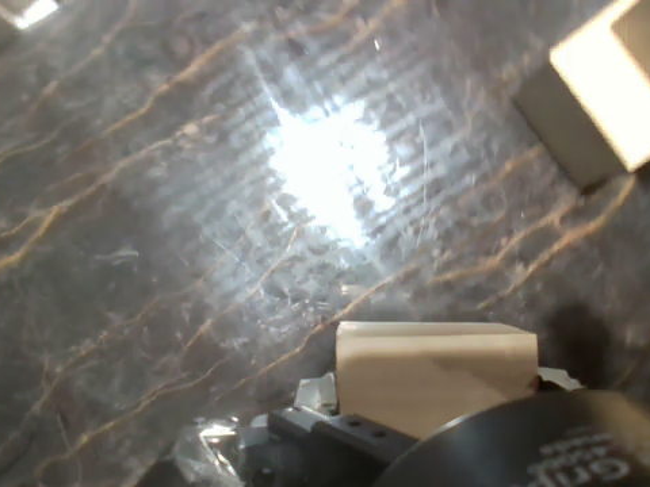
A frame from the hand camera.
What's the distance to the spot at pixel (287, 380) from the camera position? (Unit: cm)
31.5
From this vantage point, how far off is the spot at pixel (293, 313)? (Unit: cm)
31.5
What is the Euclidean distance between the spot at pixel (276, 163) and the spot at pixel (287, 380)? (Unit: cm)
11.3
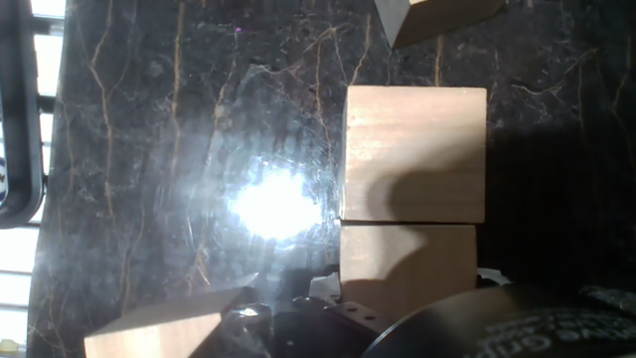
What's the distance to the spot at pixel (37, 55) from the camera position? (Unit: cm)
25.8
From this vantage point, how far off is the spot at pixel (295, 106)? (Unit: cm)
25.3
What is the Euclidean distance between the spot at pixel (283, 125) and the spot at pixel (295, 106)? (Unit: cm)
1.3
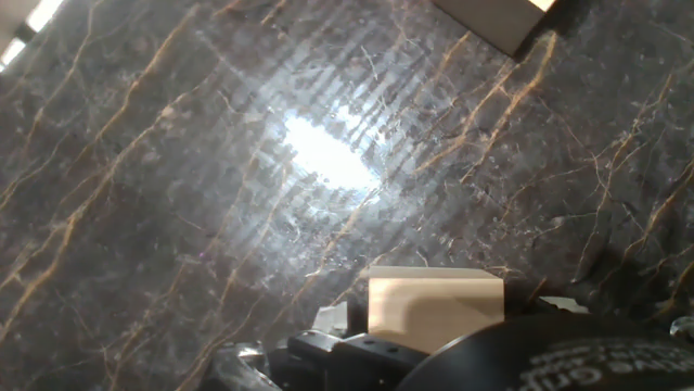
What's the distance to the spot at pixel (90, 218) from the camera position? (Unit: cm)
28.3
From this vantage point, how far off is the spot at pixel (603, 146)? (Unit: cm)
27.9
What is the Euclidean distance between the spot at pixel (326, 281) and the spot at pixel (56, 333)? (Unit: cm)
15.6
